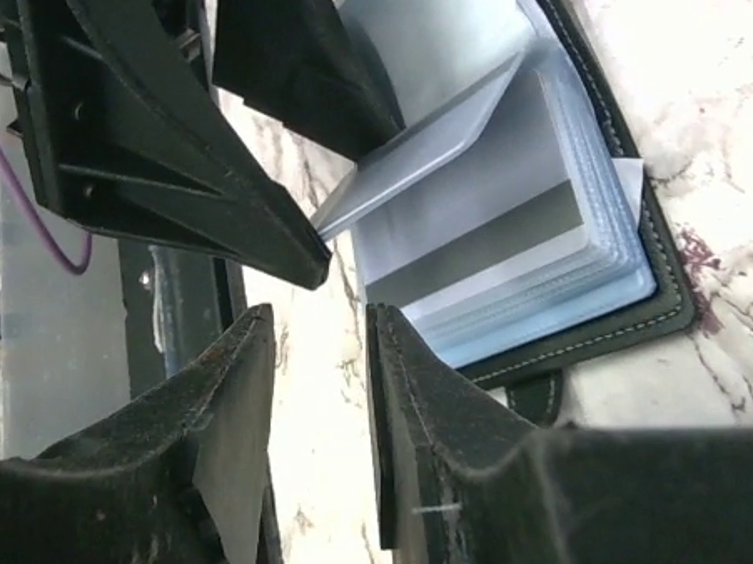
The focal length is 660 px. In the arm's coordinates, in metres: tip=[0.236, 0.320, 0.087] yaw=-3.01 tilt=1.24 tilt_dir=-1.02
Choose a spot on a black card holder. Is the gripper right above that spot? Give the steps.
Black card holder: pixel (528, 369)
Where the gripper would land: (488, 321)
Gap right in the image ≈ 0.008 m
Gap up in the image ≈ -0.014 m
Image right, in the arm's axes = (cos(yaw), sin(yaw)) = (cos(-3.01), sin(-3.01)) = (-0.991, -0.131)
Image up, in the arm's axes = (-sin(yaw), cos(yaw)) = (0.131, -0.991)
Move = gap right × image right + gap up × image up = 0.008 × (-0.991, -0.131) + (-0.014) × (0.131, -0.991) = (-0.010, 0.013) m
New position = tip + move = (0.236, 0.320) + (-0.010, 0.013) = (0.226, 0.333) m
Length of the move = √((-0.010)² + 0.013²) = 0.016 m
Lined up (within 0.02 m)? 0.016 < 0.02, so yes
